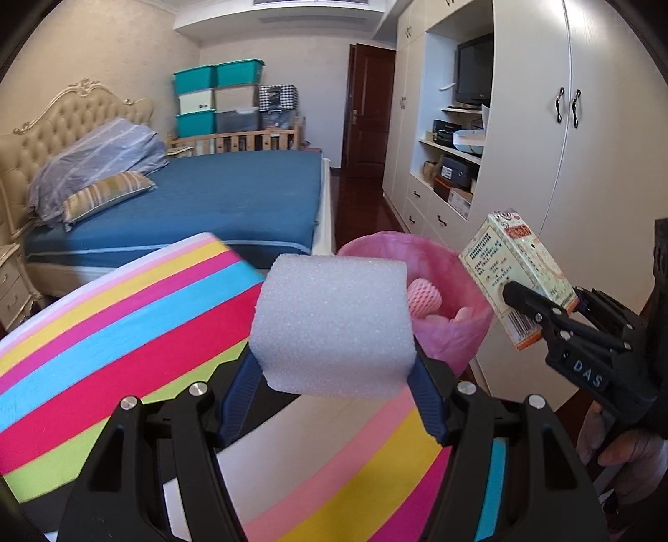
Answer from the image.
Is it the case that pixel (239, 397) lies farther from the camera than pixel (387, 63)? -> No
Estimate the camera's range to pixel (343, 218). Round it. Don't use digits. -> Two hundred forty-one centimetres
How far back from the lens is pixel (320, 142)? Round it. Don't use digits. -> Three hundred fifty-nine centimetres
